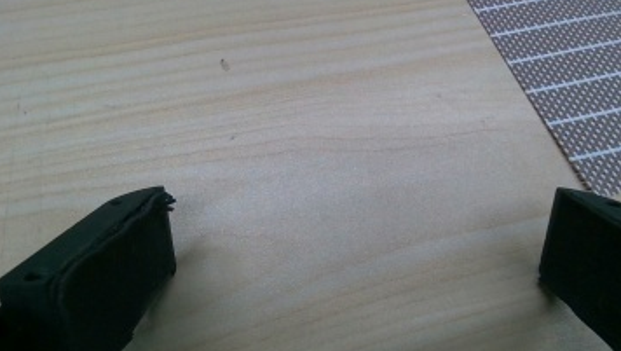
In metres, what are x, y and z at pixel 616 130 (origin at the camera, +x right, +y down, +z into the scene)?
(0.092, -0.014, 0.110)

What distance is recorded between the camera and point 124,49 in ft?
0.43

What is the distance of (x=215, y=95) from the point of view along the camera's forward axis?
0.395 ft

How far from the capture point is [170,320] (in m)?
0.09

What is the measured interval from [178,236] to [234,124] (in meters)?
0.04

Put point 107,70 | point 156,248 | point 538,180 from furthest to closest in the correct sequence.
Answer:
point 107,70 → point 538,180 → point 156,248

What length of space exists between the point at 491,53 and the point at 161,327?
0.13m

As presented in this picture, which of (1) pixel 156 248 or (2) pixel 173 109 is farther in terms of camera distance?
(2) pixel 173 109

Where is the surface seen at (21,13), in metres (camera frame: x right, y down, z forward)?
(-0.104, -0.058, 0.141)

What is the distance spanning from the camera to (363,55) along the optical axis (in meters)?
0.13

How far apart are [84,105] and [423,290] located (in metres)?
0.11

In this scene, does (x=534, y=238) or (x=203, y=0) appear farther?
(x=203, y=0)

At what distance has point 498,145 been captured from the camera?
0.356 ft

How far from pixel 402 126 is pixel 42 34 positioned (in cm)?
12.8

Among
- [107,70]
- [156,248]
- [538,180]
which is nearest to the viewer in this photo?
[156,248]

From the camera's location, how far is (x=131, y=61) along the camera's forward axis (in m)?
0.13

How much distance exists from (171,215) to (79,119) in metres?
0.05

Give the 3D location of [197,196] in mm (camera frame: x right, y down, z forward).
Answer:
(-30, 6, 104)

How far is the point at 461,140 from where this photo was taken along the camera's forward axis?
0.360 feet

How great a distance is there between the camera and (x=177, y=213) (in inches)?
4.02

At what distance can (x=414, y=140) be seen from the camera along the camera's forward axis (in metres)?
0.11

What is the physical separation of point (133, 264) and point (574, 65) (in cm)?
14.1
